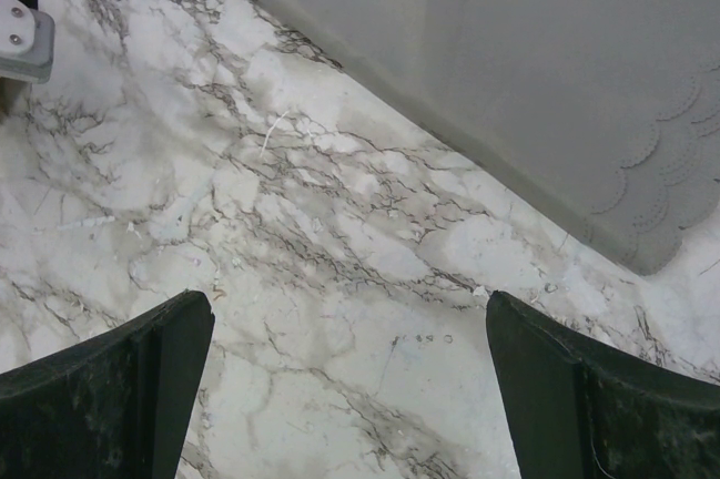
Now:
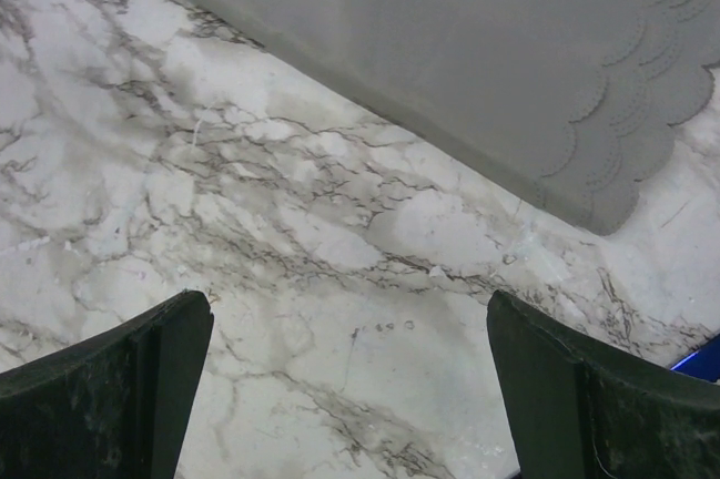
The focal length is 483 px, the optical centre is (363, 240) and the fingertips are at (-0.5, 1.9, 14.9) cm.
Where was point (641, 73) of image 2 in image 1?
[693, 131]
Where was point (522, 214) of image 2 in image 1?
[567, 247]
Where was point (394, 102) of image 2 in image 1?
[461, 131]
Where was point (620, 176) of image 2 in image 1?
[666, 222]
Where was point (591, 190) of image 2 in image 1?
[637, 231]
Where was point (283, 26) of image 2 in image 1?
[366, 51]
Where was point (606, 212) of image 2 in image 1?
[649, 253]
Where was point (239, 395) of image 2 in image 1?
[275, 387]
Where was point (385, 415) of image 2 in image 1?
[415, 422]
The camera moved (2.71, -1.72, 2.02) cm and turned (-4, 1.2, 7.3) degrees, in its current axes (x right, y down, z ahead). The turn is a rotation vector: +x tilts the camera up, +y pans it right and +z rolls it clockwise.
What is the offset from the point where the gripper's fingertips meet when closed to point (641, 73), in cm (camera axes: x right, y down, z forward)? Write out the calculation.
Match in image 1: (693, 131)
Lens distortion: small
Corrected for the turn = (693, 131) rotated by (4, -1.2, -7.3) degrees = (667, 56)
Parallax in x = 667 − 641 = 26 px
Pixels from centre = 667 − 363 = 304 px
Depth = (focal length × move right − pixels from centre × move ahead) ÷ parallax = (483 × 2.71 − 304 × 2.02) ÷ 26 = (1308.93 − 614.08) ÷ 26 = 694.85 ÷ 26 = 26.7 cm
Right of the camera ≈ 15.5 cm
Down from the camera ≈ -9.3 cm
Offset = (right, down, depth) − fingertips = (15.5, -9.3, 26.7) − (-0.5, 1.9, 14.9) = (16.0, -11.2, 11.8) cm
Between the fingers? no
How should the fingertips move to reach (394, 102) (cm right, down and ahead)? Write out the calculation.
Match in image 1: (461, 131)
Lens distortion: small
Corrected for the turn = (461, 131) rotated by (4, -1.2, -7.3) degrees = (435, 84)
Parallax in x = 435 − 394 = 41 px
Pixels from centre = 435 − 363 = 72 px
Depth = (focal length × move right − pixels from centre × move ahead) ÷ parallax = (483 × 2.71 − 72 × 2.02) ÷ 41 = (1308.93 − 145.44) ÷ 41 = 1163.49 ÷ 41 = 28.4 cm
Right of the camera = (x − centre x) × depth ÷ focal length = (394 − 363) × 28.4 ÷ 483 = 1.8 cm
Down from the camera = (y − centre y) × depth ÷ focal length = (102 − 240) × 28.4 ÷ 483 = -8.1 cm
Offset = (right, down, depth) − fingertips = (1.8, -8.1, 28.4) − (-0.5, 1.9, 14.9) = (2.3, -10.0, 13.5) cm
Between the fingers? no
